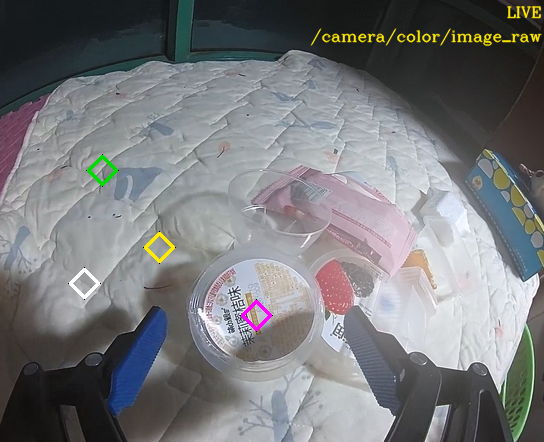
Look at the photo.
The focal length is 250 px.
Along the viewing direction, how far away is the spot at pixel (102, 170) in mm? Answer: 196 millimeters.
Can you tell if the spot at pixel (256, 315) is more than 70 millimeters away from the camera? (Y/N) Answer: Y.
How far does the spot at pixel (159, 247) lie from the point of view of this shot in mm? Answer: 164 millimeters.
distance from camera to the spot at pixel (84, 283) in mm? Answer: 132 millimeters.
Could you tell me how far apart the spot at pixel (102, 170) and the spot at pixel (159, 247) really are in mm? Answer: 114 millimeters.
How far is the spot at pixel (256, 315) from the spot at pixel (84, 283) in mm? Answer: 123 millimeters.
